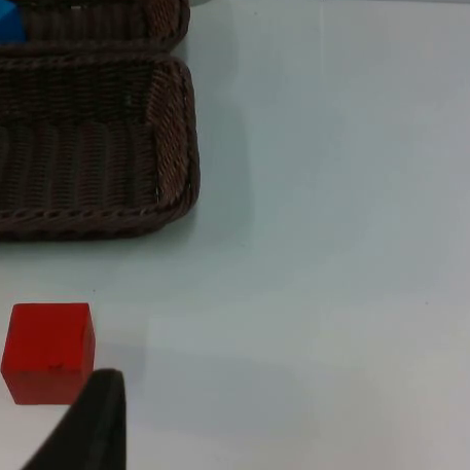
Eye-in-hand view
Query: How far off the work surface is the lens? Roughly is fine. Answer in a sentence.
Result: The camera is at 15 inches.
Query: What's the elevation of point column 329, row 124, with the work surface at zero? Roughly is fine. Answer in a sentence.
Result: Its height is 0 inches.
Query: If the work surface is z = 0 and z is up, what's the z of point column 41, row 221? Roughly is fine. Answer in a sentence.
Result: It's 2 inches up.
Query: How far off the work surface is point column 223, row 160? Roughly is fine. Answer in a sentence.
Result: It's 0 inches up.
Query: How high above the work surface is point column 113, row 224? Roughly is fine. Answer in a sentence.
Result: It's 2 inches up.
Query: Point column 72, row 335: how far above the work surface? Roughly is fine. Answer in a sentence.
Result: It's 2 inches up.
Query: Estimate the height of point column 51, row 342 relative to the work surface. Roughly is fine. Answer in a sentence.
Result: It's 2 inches up.
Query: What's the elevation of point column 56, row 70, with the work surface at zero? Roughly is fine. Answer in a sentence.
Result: It's 2 inches up.
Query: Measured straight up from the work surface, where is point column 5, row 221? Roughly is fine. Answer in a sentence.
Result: Its height is 2 inches.
